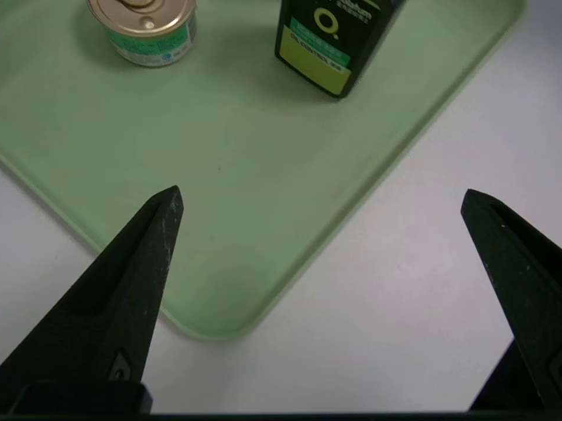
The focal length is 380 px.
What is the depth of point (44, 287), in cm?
22.5
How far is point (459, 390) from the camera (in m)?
0.248
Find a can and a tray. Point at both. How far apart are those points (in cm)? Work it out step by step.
Can: at (150, 25), depth ≈ 23.3 cm
Tray: at (106, 129), depth ≈ 24.9 cm
Difference in the image plane ≈ 7.1 cm
Depth difference = 24.9 − 23.3 = 1.6 cm
Total distance = √(difference in the image plane² + depth difference²) = √(7.1² + 1.6²) = 7.3 cm
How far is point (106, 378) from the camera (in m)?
0.070
